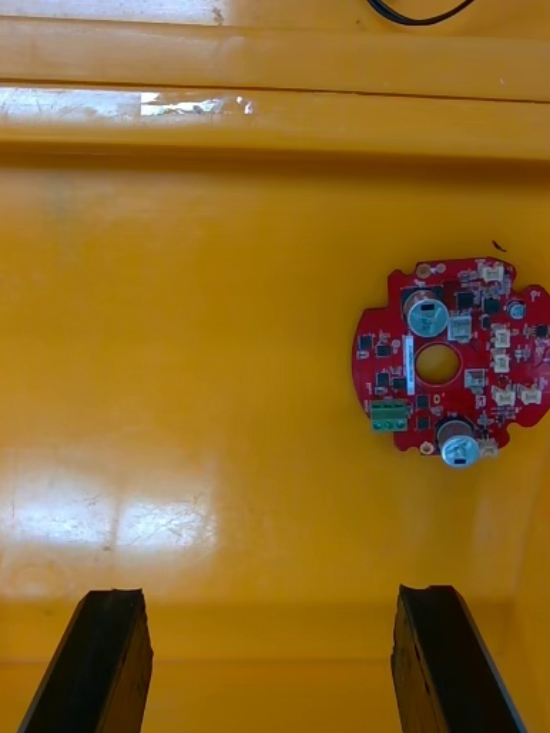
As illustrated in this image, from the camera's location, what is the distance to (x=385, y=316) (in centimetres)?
23.9

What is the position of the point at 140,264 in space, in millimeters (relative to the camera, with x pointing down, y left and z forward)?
(-43, 56, 232)

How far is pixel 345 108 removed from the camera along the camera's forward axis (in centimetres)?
15.3

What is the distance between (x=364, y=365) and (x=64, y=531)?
0.17 metres

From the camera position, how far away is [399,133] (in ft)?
0.51

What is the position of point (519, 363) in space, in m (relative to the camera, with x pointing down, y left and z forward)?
(-0.001, -0.104, 0.238)

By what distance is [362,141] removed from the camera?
157mm

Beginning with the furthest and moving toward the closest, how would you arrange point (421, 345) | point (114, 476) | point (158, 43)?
point (114, 476) → point (421, 345) → point (158, 43)

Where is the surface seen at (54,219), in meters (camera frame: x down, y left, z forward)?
(-0.059, 0.089, 0.224)

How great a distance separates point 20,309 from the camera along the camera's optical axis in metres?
0.24

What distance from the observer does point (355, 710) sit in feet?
0.99

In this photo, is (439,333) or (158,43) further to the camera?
(439,333)

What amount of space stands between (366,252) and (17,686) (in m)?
0.29

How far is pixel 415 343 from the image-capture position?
9.50 inches

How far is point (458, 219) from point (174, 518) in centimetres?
19.2

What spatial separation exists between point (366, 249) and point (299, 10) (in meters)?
0.09

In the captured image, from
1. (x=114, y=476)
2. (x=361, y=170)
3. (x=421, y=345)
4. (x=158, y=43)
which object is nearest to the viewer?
(x=158, y=43)

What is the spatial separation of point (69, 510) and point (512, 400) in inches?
8.42

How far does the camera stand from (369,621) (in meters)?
0.31

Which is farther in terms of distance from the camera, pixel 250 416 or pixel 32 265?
pixel 250 416

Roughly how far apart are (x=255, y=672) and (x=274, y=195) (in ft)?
0.84

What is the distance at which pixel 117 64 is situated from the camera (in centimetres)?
14.7

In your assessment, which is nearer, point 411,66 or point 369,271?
point 411,66
